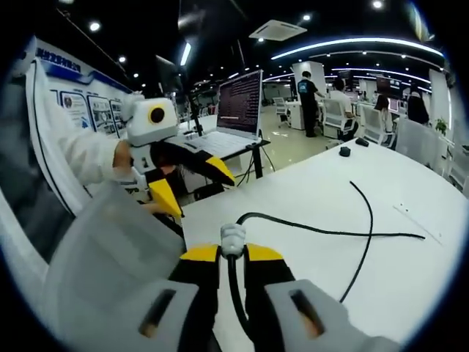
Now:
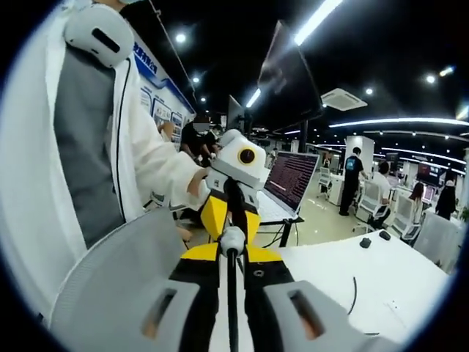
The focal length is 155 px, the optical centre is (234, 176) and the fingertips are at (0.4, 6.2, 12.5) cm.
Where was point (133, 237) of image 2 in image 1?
[86, 230]
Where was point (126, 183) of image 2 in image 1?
[62, 178]
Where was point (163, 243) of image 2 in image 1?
[131, 226]
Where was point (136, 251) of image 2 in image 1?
[100, 244]
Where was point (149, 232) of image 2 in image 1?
[103, 217]
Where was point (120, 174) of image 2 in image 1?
[52, 171]
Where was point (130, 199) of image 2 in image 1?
[72, 192]
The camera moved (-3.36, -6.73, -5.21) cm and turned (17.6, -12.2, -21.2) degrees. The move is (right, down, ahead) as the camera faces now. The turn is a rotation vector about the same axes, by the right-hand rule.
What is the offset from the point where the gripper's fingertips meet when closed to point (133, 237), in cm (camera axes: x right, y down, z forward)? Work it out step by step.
Match in image 1: (86, 230)
Lens distortion: too large to triangulate
Depth by eye ~ 22.4 cm
Right of the camera ~ -18.8 cm
Down from the camera ~ 11.3 cm
Offset = (right, down, depth) - fingertips = (-18.8, 11.3, 22.4) - (0.4, 6.2, 12.5) = (-19.2, 5.1, 9.9) cm
Between the fingers? no
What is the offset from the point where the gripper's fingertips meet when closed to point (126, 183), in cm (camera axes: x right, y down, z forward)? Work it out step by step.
Match in image 1: (62, 178)
Lens distortion: too large to triangulate
Depth by eye ~ 26.2 cm
Right of the camera ~ -22.4 cm
Down from the camera ~ 1.4 cm
Offset = (right, down, depth) - fingertips = (-22.4, 1.4, 26.2) - (0.4, 6.2, 12.5) = (-22.8, -4.8, 13.7) cm
Between the fingers? no
